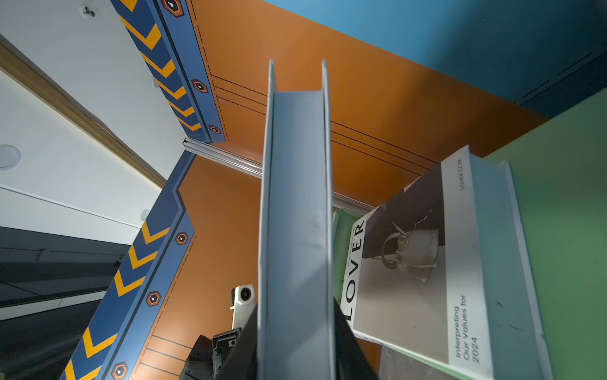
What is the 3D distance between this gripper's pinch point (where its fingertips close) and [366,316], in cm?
23.0

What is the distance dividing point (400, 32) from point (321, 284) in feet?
1.272

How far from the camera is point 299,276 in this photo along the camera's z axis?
7.4cm

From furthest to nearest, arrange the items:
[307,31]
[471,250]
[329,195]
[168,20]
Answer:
1. [168,20]
2. [307,31]
3. [471,250]
4. [329,195]

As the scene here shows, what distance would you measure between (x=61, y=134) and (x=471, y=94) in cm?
214.1

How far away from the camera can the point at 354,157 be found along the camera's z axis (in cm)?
64.8

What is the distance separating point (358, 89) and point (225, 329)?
31.69 inches

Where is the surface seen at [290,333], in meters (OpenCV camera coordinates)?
(-0.002, 0.044, 0.069)

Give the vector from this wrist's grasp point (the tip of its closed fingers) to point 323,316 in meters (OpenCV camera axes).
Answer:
(0.008, -0.011, -0.025)

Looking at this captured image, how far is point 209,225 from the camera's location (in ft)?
2.708

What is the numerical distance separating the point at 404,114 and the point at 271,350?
0.496 metres

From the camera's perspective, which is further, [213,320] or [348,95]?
[213,320]

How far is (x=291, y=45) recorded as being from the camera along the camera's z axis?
401 millimetres

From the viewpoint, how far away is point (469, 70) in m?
0.344

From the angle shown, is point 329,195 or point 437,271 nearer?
point 329,195

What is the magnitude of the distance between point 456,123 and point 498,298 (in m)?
0.396

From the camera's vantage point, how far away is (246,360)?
62 mm

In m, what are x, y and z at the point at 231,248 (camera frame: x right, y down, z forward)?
(-0.252, 0.224, 0.814)

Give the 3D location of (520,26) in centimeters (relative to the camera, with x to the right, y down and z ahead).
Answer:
(29.5, -19.5, 27.9)

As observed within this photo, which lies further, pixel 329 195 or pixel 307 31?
pixel 307 31

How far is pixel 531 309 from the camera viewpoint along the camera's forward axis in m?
0.147

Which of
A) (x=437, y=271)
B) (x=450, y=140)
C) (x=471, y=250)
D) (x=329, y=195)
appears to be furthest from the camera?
(x=450, y=140)

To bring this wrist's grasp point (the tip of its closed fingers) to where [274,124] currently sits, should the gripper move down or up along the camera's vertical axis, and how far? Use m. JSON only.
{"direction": "up", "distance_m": 0.076}

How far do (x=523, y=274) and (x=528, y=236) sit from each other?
3.0cm

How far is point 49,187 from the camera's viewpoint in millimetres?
1456

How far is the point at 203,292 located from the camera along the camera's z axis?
29.74 inches

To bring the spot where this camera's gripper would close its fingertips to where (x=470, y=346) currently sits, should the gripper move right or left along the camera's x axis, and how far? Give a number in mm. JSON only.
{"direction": "right", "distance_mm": 116}
